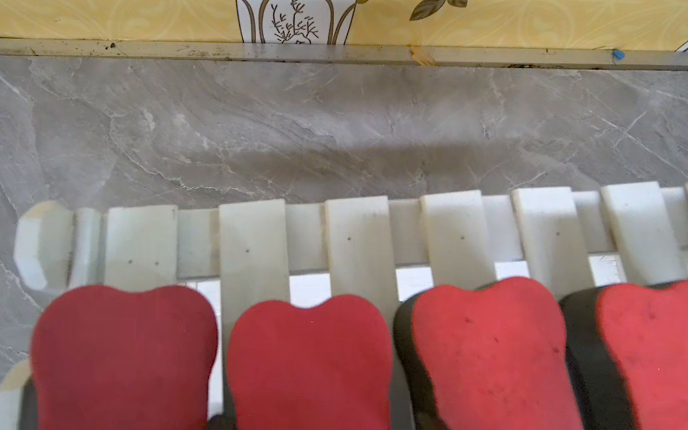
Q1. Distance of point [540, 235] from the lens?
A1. ~13.5cm

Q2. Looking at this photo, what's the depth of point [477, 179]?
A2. ~45.6cm

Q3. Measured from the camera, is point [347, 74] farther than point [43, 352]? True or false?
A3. true

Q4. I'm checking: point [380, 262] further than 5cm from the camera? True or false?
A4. true

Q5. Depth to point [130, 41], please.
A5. ~45.7cm

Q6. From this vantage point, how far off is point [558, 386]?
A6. ~10.4cm

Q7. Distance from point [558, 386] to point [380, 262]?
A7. ~5.2cm

